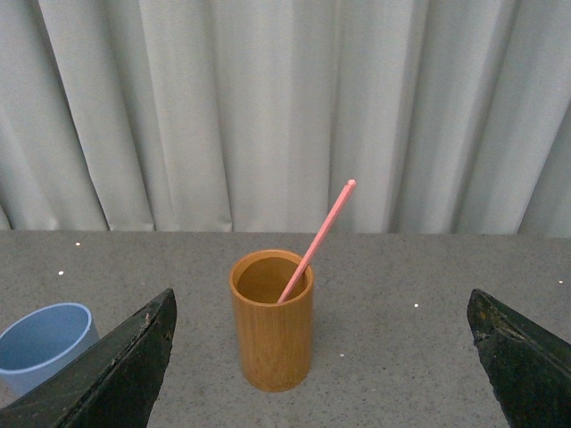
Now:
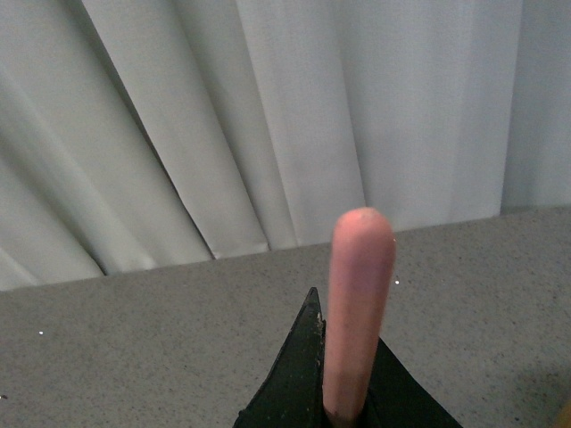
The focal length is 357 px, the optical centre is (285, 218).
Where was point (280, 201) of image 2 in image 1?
[167, 191]
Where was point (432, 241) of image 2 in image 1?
[270, 240]
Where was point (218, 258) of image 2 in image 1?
[112, 229]
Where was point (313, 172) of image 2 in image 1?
[189, 171]
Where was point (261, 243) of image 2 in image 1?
[149, 224]
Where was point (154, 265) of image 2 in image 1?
[57, 227]
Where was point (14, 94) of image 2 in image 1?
out of view
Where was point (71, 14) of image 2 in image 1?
[36, 26]
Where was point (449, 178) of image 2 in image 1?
[285, 195]
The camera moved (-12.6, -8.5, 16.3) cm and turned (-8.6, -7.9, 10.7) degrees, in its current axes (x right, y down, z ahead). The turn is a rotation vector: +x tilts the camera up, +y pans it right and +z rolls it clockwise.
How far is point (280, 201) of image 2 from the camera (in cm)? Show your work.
Same point in image 1: (167, 191)
Lens distortion: small
Corrected for the turn = (167, 191) rotated by (8.6, 7.9, -10.7) degrees = (210, 156)
Disparity in x = 210 - 280 = -70 px
Pixels from centre = 210 - 285 = -75 px
Depth = (focal length × move right - pixels from centre × move ahead) / disparity = (357 × (-12.6) - (-75) × 16.3) / (-70) = (-4498.2 - (-1222.5)) / (-70) = -3275.7 / (-70) = 46.8 cm
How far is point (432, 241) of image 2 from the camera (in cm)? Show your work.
Same point in image 1: (270, 240)
Lens distortion: small
Corrected for the turn = (270, 240) rotated by (8.6, 7.9, -10.7) degrees = (319, 184)
Disparity in x = 319 - 432 = -113 px
Pixels from centre = 319 - 285 = 34 px
Depth = (focal length × move right - pixels from centre × move ahead) / disparity = (357 × (-12.6) - 34 × 16.3) / (-113) = (-4498.2 - 554.2) / (-113) = -5052.4 / (-113) = 44.7 cm
